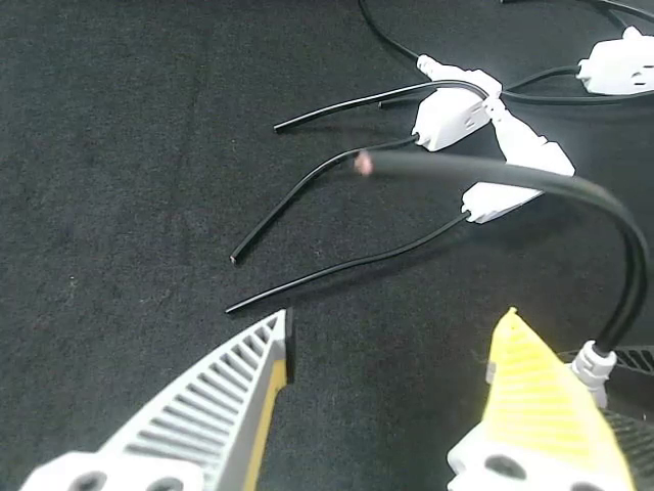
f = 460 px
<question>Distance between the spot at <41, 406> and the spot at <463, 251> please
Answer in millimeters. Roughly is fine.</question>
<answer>206 millimeters.</answer>
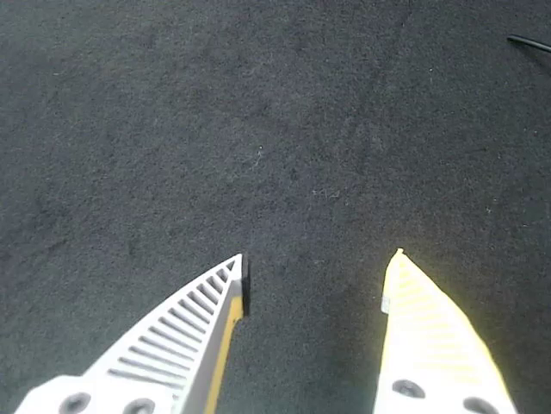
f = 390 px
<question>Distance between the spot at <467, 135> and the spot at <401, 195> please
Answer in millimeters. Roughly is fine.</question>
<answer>54 millimeters.</answer>
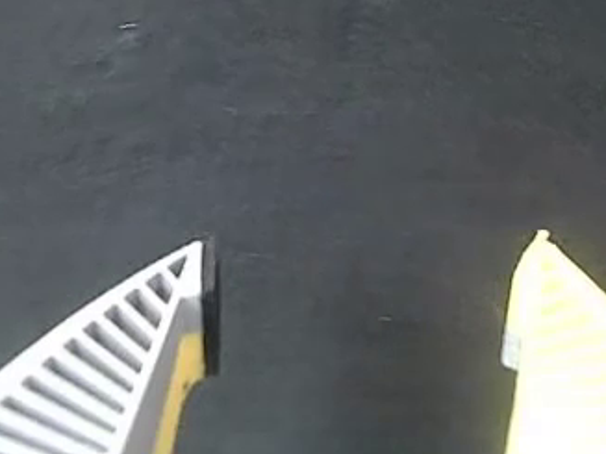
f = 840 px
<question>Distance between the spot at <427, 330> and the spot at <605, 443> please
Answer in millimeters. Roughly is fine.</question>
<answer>95 millimeters.</answer>
